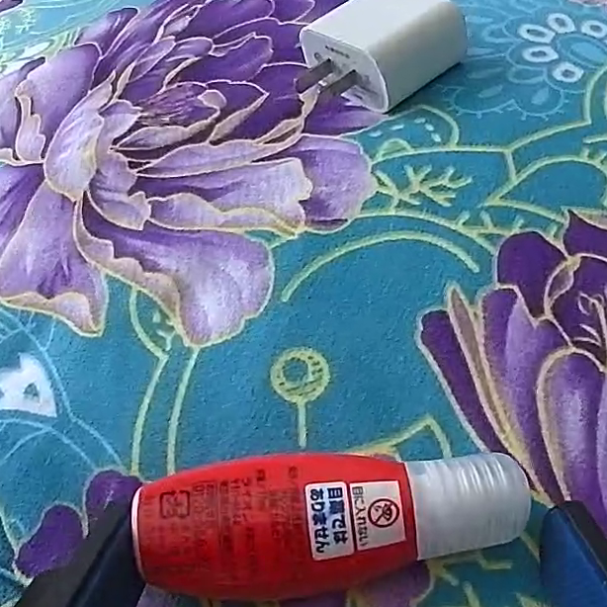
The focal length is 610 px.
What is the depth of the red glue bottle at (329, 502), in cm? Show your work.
Real size ≈ 2.5 cm
Edges: (323, 454), (342, 588)
Size in pixels = √((342 - 323)² + (588 - 454)²) = 135 px
Depth = focal length × real size / size in pixels = 610 × 2.5 / 135 = 11.3 cm
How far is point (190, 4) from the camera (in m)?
0.249
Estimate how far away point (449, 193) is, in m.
0.164
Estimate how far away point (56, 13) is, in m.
0.275
